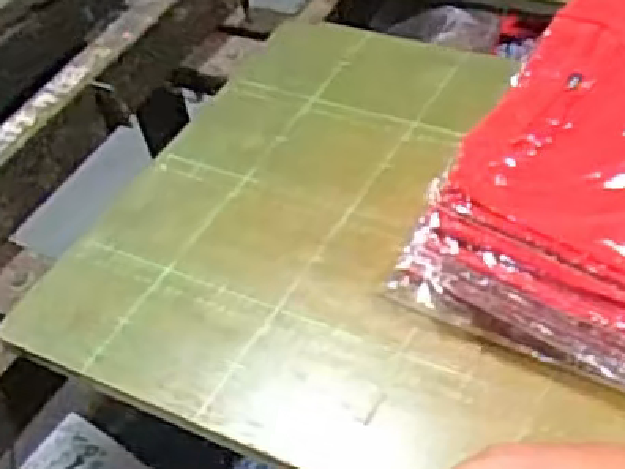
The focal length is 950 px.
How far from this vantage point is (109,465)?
1366mm

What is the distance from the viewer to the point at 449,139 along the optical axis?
30.03 inches

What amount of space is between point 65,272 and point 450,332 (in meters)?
0.305

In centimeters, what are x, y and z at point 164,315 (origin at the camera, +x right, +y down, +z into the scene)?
(-10.3, 5.8, 70.6)

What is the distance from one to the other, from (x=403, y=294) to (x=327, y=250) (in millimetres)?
76

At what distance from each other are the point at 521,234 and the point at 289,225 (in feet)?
0.731

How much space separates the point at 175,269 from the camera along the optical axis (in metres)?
0.732

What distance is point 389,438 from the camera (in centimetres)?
59.3

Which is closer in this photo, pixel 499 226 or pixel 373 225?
pixel 499 226

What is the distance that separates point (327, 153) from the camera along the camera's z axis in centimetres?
78.2

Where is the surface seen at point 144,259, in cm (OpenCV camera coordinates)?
(-12.4, 1.9, 75.0)

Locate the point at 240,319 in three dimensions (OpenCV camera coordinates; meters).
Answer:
(-0.049, 0.060, 0.689)

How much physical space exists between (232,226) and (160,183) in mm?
88

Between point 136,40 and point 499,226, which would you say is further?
point 136,40

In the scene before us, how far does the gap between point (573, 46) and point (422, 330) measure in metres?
0.219

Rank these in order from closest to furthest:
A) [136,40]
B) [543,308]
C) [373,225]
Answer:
[543,308] → [373,225] → [136,40]

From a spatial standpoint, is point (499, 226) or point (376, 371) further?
point (376, 371)

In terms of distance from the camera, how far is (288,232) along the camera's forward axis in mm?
728

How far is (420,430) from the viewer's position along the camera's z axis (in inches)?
23.23

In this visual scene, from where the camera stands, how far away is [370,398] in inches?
24.18

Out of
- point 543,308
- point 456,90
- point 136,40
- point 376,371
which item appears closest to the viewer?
point 543,308

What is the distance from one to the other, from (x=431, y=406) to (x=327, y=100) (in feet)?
1.040

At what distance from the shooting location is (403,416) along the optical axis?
601mm
